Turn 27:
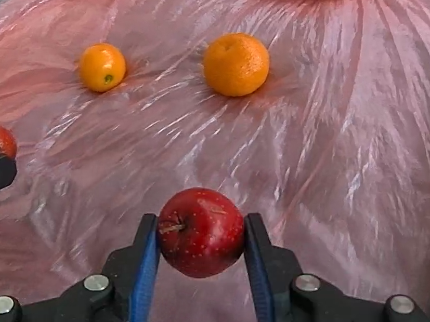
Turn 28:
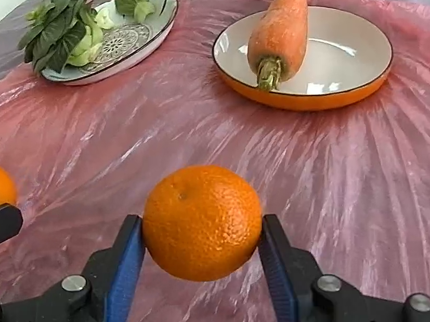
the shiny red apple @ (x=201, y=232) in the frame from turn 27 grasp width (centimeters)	2.9
